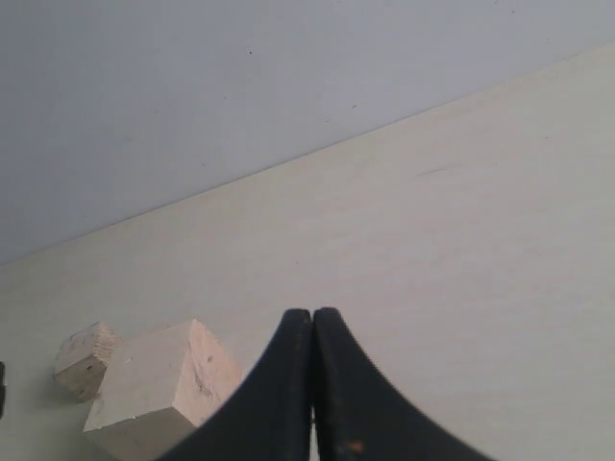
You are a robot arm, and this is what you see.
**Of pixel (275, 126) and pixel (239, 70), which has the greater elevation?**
pixel (239, 70)

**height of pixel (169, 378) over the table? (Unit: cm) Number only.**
7.4

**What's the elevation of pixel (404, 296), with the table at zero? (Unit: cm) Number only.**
0.0

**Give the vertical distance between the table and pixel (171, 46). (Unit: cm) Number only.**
20.9

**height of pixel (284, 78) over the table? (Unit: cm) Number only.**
11.6

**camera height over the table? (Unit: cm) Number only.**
31.0

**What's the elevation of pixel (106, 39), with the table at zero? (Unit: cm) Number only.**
25.0

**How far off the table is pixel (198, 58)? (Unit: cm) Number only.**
18.2

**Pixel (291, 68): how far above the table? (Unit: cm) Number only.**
12.3

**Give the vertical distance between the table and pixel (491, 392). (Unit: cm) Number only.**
0.0

